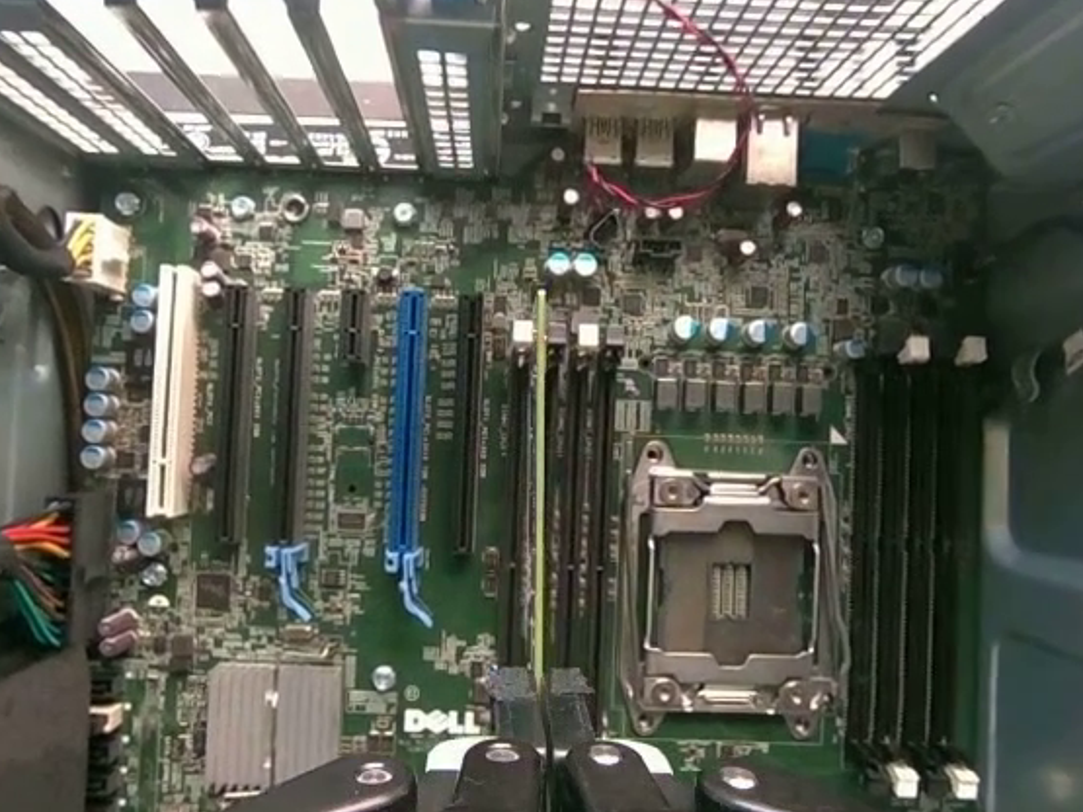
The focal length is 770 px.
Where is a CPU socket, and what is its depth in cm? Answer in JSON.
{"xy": [728, 600], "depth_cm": 27.2}
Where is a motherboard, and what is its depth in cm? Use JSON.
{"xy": [426, 436], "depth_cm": 27.6}
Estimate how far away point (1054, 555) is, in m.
0.25
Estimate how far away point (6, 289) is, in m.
0.24
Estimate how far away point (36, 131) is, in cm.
24.4
